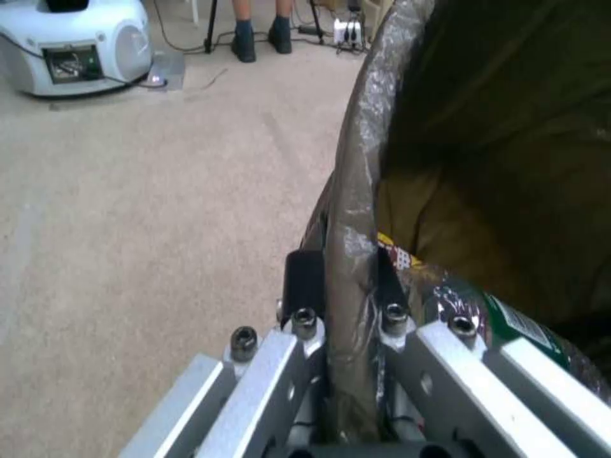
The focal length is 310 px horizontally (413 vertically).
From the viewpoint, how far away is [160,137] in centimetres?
111.4

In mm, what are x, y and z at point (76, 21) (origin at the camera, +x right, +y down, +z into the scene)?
(-846, -576, 1163)

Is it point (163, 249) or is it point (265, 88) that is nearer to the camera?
point (163, 249)

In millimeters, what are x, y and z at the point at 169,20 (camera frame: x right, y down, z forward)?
(-870, -1006, 2019)

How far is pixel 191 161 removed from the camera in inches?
40.61

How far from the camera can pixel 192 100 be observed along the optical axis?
52.08 inches

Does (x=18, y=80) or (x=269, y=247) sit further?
(x=18, y=80)

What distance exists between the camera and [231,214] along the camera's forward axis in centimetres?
87.9

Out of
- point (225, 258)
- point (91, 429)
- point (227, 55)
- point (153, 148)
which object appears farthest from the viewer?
point (227, 55)

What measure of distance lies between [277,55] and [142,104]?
78.3cm

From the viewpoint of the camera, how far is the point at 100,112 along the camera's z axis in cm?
119.4

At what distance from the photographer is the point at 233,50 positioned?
1734 millimetres

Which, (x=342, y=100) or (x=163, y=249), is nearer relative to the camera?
(x=163, y=249)

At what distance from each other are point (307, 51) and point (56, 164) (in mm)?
1313

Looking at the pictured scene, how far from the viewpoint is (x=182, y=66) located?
1.510 m

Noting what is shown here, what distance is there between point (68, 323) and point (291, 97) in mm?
1052

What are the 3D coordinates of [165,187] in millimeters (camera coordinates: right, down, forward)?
(-414, -93, 933)

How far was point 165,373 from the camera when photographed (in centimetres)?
58.4

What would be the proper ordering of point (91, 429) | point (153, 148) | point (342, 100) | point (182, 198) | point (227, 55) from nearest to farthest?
point (91, 429) → point (182, 198) → point (153, 148) → point (342, 100) → point (227, 55)

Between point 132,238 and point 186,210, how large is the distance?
0.146 metres

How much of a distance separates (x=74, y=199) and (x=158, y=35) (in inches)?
48.70

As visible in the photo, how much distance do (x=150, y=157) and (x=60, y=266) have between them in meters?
0.392

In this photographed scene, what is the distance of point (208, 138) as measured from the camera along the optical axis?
1.130 meters
